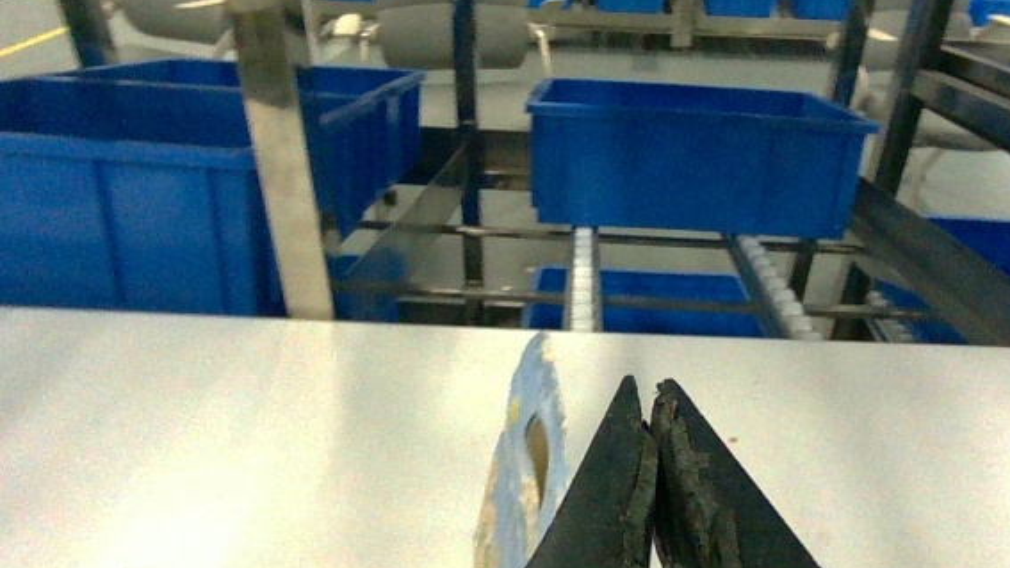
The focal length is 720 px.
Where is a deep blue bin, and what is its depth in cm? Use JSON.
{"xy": [757, 173], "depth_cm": 95.6}
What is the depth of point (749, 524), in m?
0.07
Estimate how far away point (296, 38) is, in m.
0.49
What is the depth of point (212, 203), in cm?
61.7
